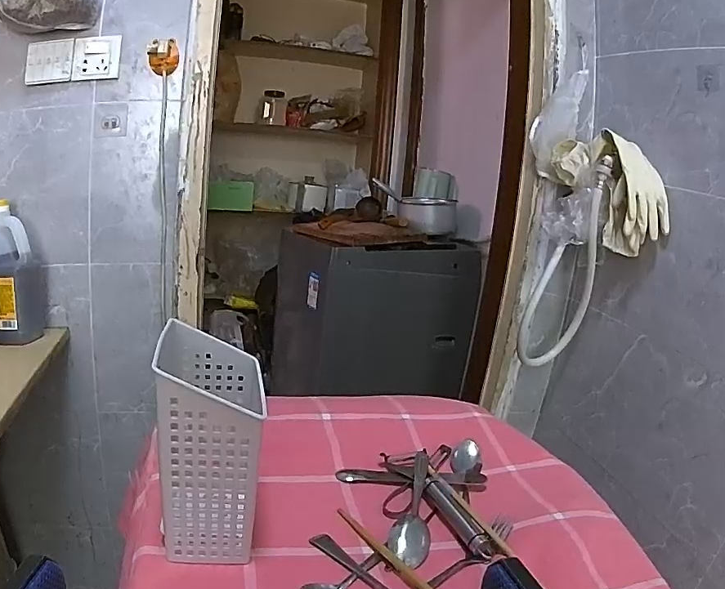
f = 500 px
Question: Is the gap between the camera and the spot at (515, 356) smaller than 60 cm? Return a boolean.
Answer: false

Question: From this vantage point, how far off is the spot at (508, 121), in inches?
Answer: About 45.0 in from the camera.

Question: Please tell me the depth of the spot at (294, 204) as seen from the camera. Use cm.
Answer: Approximately 216.0 cm.

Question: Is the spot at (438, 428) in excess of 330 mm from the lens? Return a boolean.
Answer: true

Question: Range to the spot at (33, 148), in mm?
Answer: The camera is 735 mm from the spot at (33, 148).

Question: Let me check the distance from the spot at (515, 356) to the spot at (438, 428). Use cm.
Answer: roughly 60.4 cm

